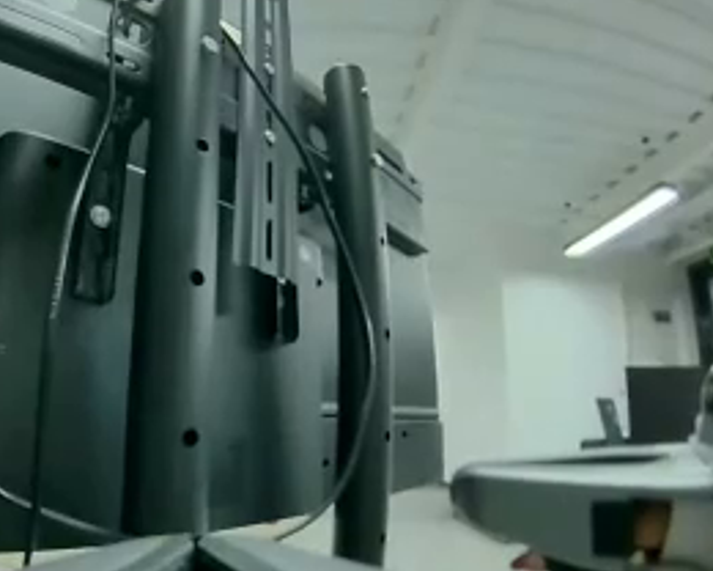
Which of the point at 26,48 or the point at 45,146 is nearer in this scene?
the point at 26,48

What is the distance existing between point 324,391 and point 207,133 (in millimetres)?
318

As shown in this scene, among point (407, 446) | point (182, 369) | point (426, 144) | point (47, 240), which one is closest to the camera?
point (182, 369)

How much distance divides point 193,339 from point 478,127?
2874mm

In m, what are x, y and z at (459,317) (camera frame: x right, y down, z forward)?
(0.925, 0.272, 3.941)

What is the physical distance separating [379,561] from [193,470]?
0.238 metres

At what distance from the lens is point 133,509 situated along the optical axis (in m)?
0.175

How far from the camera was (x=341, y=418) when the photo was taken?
1.201 feet

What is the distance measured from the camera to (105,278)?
0.255 metres

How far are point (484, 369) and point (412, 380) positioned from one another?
3.383 m

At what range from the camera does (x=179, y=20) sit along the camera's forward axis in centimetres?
27.1

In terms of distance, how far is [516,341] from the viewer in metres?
3.901

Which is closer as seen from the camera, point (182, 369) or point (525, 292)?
point (182, 369)

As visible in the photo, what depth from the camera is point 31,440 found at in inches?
7.47

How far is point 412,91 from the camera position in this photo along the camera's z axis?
2.409 m

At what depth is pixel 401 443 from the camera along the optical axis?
0.573 meters

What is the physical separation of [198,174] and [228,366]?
0.566ft

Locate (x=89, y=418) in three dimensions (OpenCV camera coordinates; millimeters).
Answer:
(-173, 90, 226)

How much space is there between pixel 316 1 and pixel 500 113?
1357mm

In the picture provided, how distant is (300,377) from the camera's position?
1.363 ft

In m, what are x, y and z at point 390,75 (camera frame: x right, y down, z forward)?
(0.238, -1.129, 2.276)

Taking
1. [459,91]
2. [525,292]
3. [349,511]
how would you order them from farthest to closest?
[525,292], [459,91], [349,511]

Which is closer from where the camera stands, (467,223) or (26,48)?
(26,48)
